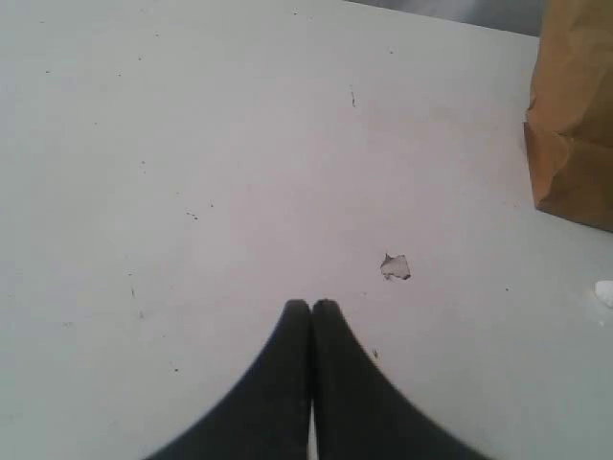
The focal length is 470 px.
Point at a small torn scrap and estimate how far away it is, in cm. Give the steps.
Pixel: (395, 265)
Endpoints: (380, 266), (408, 266)
Apparent size = 408 - 380 = 28 px
Actual size ≈ 2.0 cm
Depth = focal length × actual size / apparent size = 470 × 2.0 / 28 = 33.6 cm
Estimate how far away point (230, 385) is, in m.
0.241
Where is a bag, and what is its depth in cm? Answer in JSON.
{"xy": [569, 126], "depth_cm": 36.1}
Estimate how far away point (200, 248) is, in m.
0.301
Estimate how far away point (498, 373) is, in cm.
27.4
